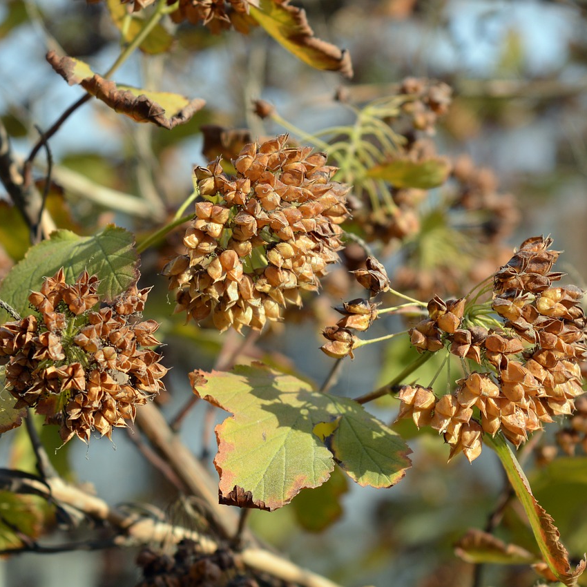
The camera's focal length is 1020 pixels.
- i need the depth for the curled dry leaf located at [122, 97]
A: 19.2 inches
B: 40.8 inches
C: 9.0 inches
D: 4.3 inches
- C: 9.0 inches
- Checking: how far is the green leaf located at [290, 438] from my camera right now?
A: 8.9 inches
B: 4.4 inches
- A: 8.9 inches
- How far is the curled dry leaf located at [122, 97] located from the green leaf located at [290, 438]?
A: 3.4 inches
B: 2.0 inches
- A: 3.4 inches
